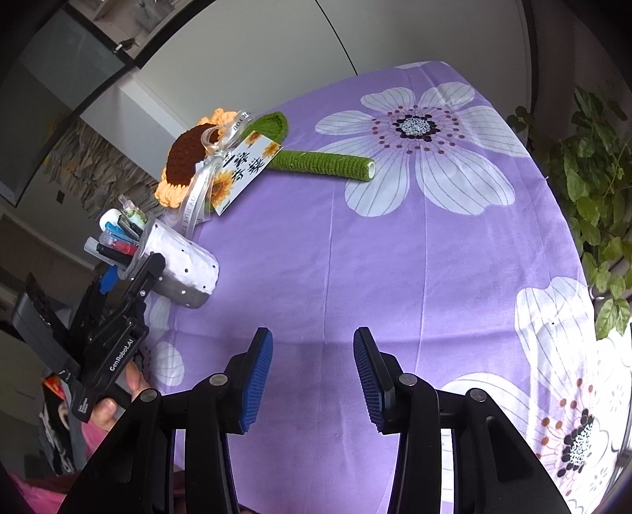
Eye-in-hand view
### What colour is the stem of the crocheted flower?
The stem is green.

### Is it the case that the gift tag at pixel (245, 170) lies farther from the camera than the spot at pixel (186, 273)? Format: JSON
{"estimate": true}

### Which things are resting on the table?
A crocheted sunflower with a card, and a cup of pens.

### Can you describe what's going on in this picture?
A robot gripper's two open jaws reach over a table covered with a purple floral cloth, where a crocheted sunflower and a cup of pens sit. On the left, a person's hand is holding another black gripper near the cup. Leafy green plants are visible on the right, with pale cabinet-like panels behind the table.

